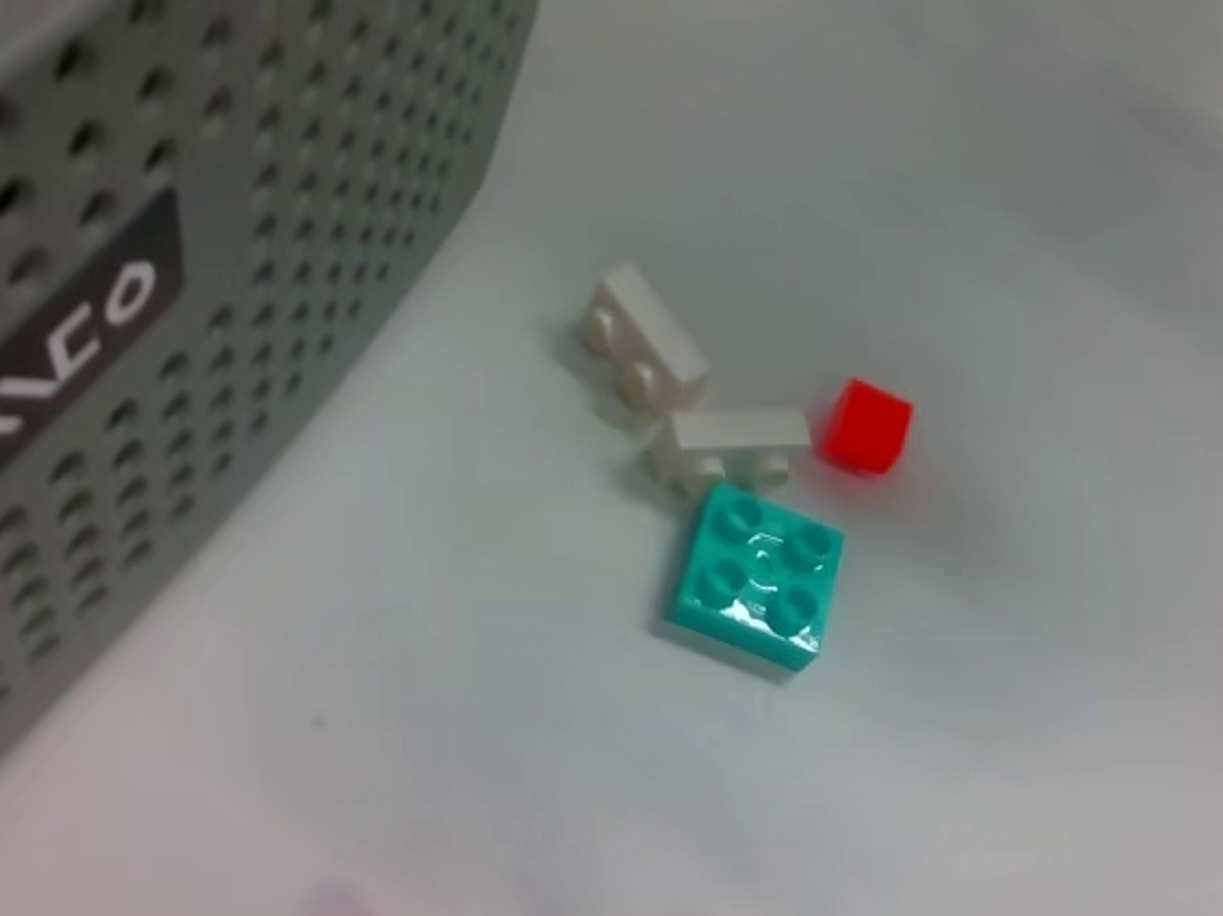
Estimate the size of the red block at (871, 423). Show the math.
Real span ≈ 1.9 cm
Endpoints: (853, 470), (883, 393)
Apparent span = √((883 − 853)² + (470 − 393)²) = 83 px
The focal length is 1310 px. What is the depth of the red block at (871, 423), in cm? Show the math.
Depth = focal length × real span ÷ apparent span = 1310 × 1.9 ÷ 83 = 30.0 cm
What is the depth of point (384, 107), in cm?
20.0
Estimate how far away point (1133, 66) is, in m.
0.400
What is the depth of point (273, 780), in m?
0.237
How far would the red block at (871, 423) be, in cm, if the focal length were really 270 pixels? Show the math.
Depth = focal length × real span ÷ apparent span = 270 × 1.9 ÷ 83 = 6.2 cm
